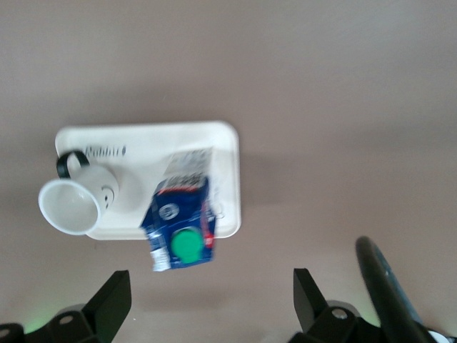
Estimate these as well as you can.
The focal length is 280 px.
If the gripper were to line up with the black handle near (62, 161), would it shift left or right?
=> Left, as far as I can tell.
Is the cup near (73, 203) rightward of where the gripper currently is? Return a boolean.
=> false
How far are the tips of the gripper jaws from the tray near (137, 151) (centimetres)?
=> Looks like 35.5 cm.
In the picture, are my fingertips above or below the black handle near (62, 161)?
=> In the picture, the fingertips are below the black handle near (62, 161).
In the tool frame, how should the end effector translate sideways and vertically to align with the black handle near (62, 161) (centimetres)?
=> Move 26.0 cm to the left and 4.5 cm up.
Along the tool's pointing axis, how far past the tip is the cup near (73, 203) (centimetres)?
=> That'd be 28.8 cm.
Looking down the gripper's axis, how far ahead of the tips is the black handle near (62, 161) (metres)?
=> 0.292 m ahead.
